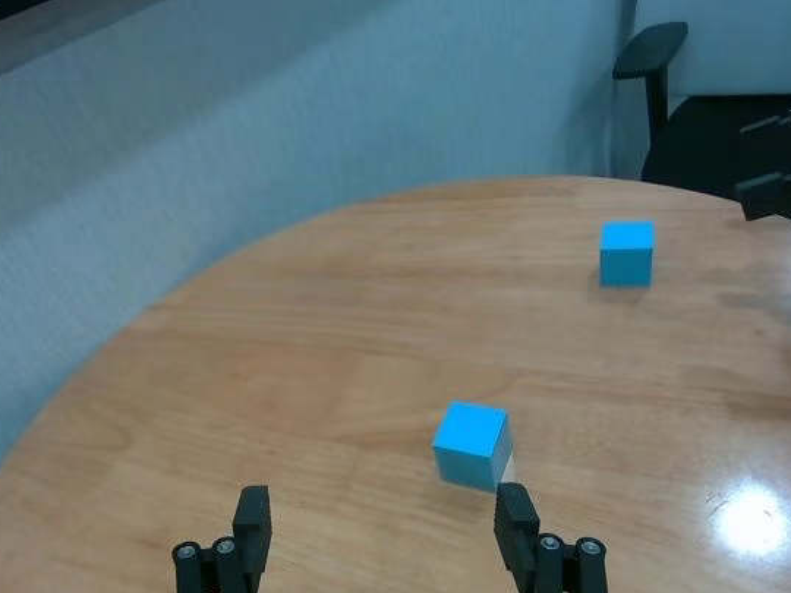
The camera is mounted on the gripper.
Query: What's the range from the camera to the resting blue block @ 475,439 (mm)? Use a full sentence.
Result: The resting blue block @ 475,439 appears at a camera distance of 281mm.
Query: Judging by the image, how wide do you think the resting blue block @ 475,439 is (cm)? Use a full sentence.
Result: To fit around the resting blue block @ 475,439, the fingers should spread 4cm.
